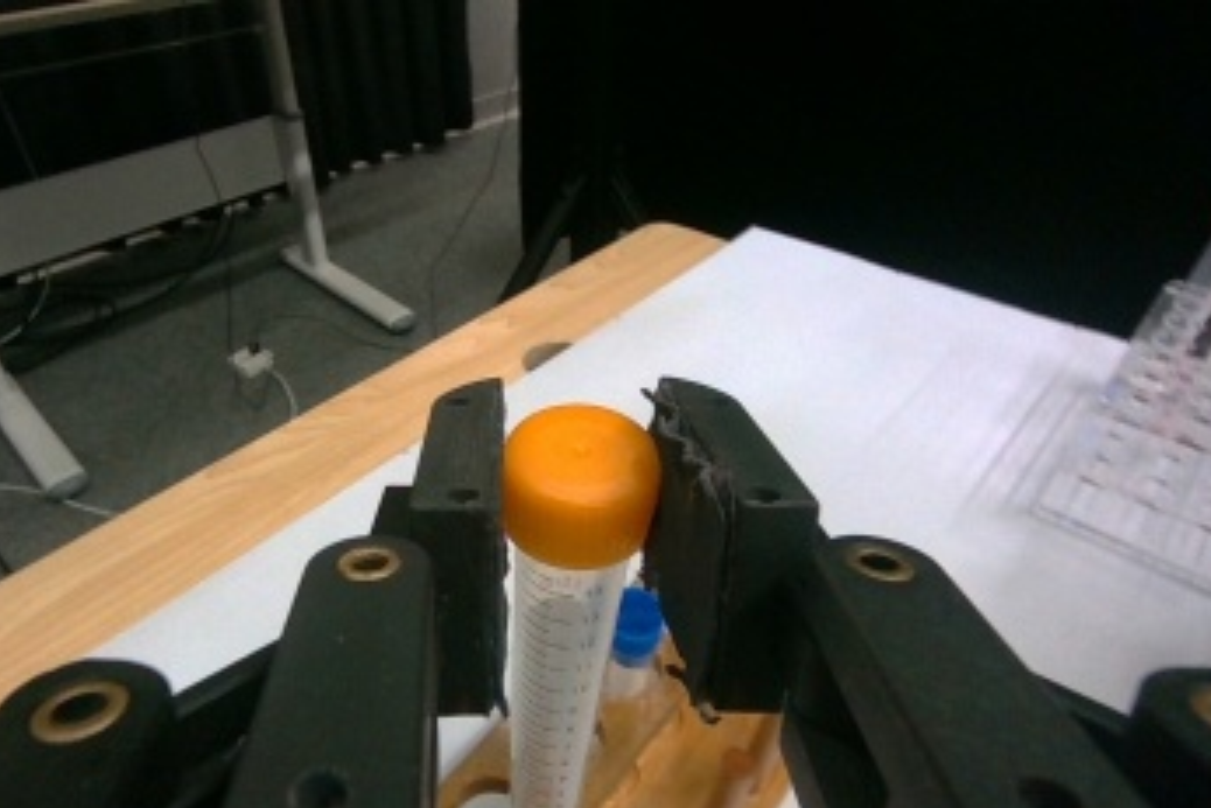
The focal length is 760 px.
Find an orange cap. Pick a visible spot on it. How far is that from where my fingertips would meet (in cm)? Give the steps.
Where the fingertips would meet: at (572, 471), depth: about 11.4 cm
Orange cap: at (582, 473), depth: about 8.9 cm
Ahead = object depth - fingertip depth = 8.9 - 11.4 = -2.5 cm
Right of the fingertips: about -0.1 cm
Down from the fingertips: about -0.1 cm
Total distance = sqrt(ahead^2 + right^2 + down^2) = sqrt((-2.5)^2 + (-0.1)^2 + (-0.1)^2) = 2.5 cm
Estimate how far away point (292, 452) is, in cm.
47.3
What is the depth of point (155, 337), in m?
1.71
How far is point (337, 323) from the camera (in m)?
1.73
